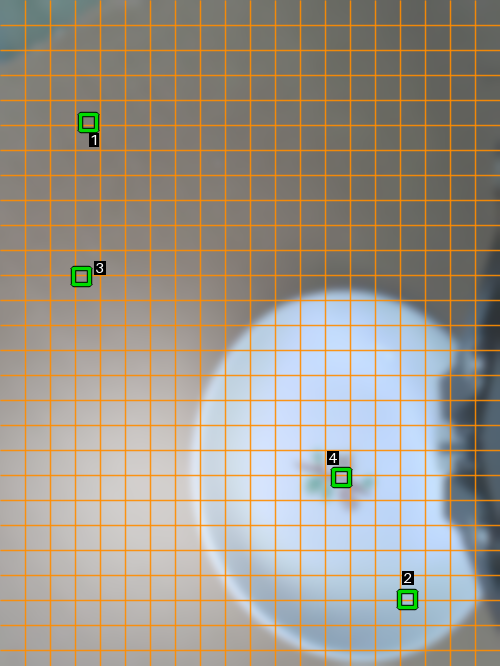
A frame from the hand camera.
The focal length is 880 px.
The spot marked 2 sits 24cm from the camera.
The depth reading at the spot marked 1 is 25cm.
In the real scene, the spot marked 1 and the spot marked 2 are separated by 16cm, point to point.
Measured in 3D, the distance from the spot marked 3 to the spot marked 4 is 9cm.
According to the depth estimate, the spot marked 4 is 24cm from the camera.
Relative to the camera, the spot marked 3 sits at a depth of 24cm.
